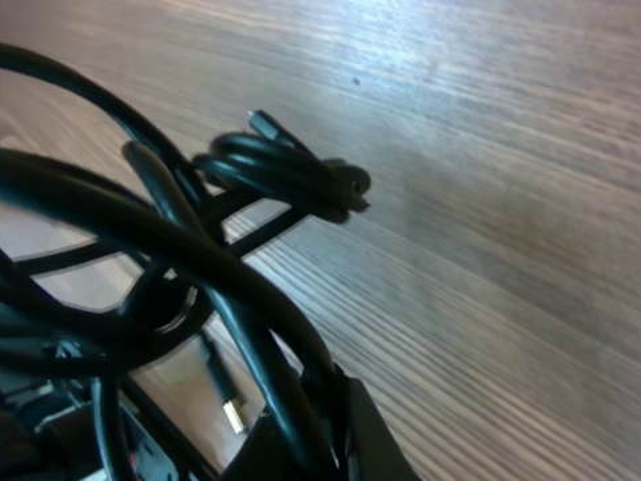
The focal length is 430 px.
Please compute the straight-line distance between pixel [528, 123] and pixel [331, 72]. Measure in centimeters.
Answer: 11.8
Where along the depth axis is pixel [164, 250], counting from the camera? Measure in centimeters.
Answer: 7.1
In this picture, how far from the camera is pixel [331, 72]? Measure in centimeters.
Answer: 26.0
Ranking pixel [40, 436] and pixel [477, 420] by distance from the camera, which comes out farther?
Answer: pixel [40, 436]
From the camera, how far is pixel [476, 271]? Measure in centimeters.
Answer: 22.2
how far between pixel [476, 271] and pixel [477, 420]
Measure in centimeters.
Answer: 8.1
